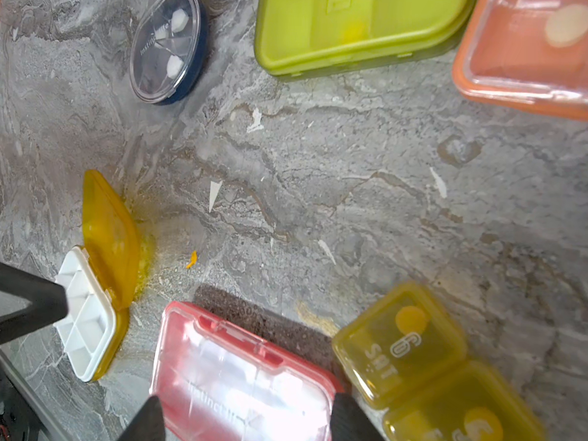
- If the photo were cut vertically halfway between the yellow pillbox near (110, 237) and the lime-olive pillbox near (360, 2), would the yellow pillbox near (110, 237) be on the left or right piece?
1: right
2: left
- 2
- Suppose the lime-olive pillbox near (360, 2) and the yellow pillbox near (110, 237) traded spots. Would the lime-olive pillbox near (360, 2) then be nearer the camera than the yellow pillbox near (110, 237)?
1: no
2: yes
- 1
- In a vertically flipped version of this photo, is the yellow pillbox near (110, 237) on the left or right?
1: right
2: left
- 2
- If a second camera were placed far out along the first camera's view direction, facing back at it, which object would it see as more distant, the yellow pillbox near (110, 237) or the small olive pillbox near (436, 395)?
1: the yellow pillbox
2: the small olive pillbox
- 2
